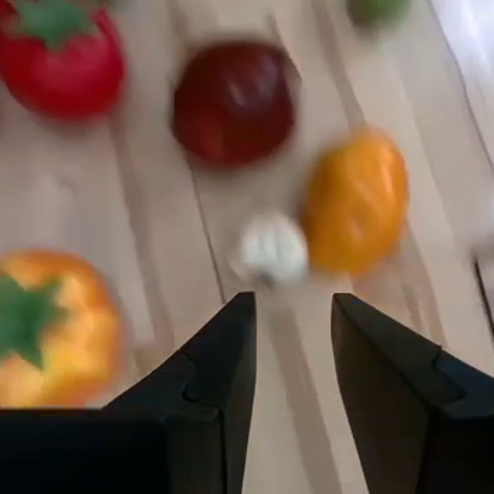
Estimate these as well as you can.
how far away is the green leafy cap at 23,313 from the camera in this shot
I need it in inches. 7.8 in
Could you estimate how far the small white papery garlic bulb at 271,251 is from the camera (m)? 0.252 m
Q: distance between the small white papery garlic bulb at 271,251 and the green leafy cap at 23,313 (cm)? 12.5 cm
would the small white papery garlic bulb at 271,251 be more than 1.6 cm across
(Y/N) Y
